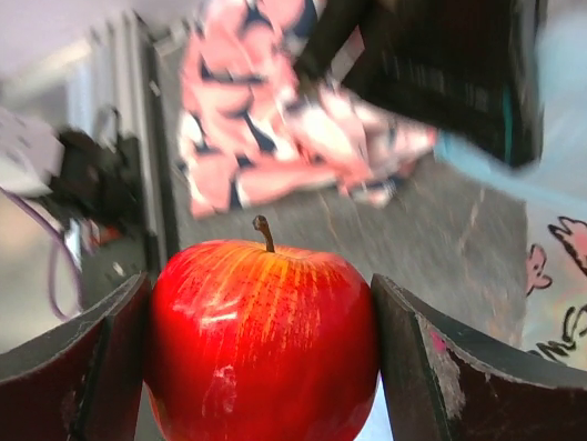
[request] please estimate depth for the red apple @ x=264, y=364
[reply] Close to 4.0in.
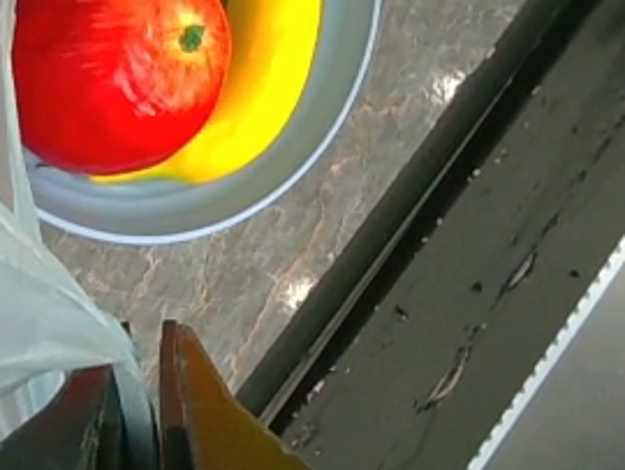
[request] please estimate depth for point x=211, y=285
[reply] Close to 15.5in.
